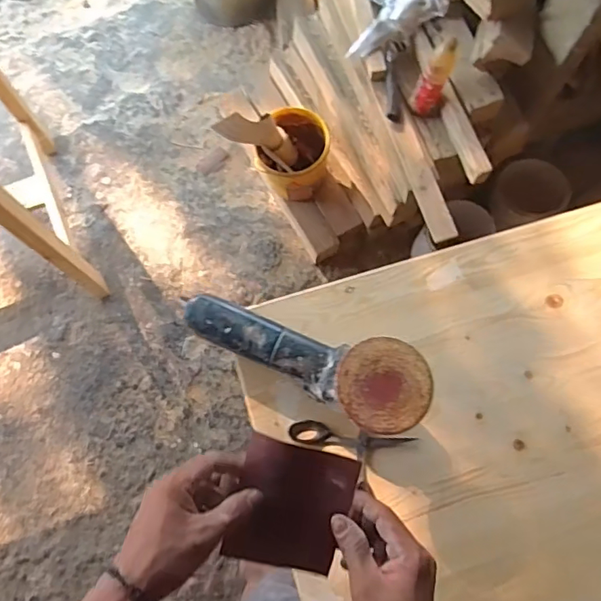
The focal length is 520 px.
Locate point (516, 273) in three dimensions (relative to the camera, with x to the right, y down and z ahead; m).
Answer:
(0.288, -0.036, 0.696)

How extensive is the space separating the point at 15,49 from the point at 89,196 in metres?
0.659

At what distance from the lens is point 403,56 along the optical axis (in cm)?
122.7

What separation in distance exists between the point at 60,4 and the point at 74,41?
0.758ft

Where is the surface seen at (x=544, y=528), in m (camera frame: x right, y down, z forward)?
(0.281, 0.262, 0.613)

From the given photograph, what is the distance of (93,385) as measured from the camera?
1.402 m

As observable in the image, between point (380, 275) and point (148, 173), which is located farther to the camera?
point (148, 173)

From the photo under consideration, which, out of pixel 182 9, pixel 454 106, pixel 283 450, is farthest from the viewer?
pixel 182 9

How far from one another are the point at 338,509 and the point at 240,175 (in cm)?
124.7

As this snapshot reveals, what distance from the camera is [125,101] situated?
5.392 feet

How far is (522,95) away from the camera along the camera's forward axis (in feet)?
3.761

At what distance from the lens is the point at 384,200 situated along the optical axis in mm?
1274

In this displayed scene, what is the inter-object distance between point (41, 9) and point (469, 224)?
1.686 m

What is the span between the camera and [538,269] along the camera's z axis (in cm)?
69.8

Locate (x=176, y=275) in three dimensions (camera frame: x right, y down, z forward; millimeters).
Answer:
(-350, -71, 1473)

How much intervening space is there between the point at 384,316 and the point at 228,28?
1455 mm

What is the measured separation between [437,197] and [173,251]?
0.762 meters

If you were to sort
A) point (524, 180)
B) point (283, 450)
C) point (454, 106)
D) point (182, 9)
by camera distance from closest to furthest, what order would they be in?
point (283, 450) < point (454, 106) < point (524, 180) < point (182, 9)

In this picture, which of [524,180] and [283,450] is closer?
[283,450]

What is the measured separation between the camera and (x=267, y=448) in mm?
467

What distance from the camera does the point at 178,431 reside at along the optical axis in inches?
53.70

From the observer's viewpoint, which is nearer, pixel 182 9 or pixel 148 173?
pixel 148 173

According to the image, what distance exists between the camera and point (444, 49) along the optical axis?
1021 mm
